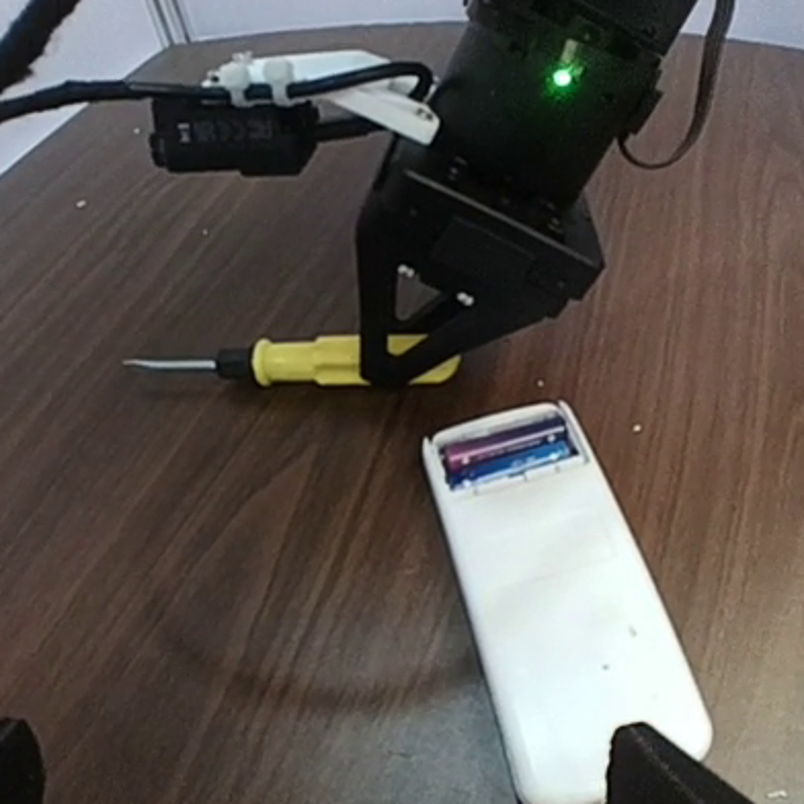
**Which direction, left or right, in the image should the white remote control at (581,657) be carried to place it onto the yellow-handled screwdriver at (327,362)?**
Left.

**Suppose the image were accidentally flipped horizontally. Would the white remote control at (581,657) then show up to the left or right of the yellow-handled screwdriver at (327,362)?**
Left.

**With only the camera's flash lighting them and equally reflective surfaces, which should I tell someone will look dimmer, the white remote control at (581,657) or the yellow-handled screwdriver at (327,362)?**
The yellow-handled screwdriver.

